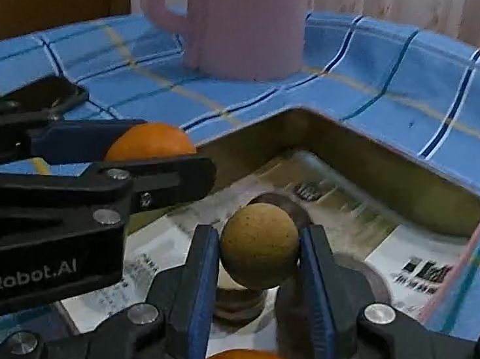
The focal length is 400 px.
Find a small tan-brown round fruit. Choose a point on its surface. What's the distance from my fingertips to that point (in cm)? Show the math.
Where the fingertips would meet: at (259, 244), depth ≈ 12.9 cm
Small tan-brown round fruit: at (259, 236), depth ≈ 11.4 cm
Ahead = object depth - fingertip depth = 11.4 - 12.9 = -1.5 cm
Right of the fingertips ≈ 0.0 cm
Down from the fingertips ≈ -0.7 cm
Straight-line distance = sqrt(ahead^2 + right^2 + down^2) = sqrt((-1.5)^2 + 0.0^2 + (-0.7)^2) = 1.7 cm
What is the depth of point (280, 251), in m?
0.114
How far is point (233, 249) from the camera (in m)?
0.115
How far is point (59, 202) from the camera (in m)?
0.097
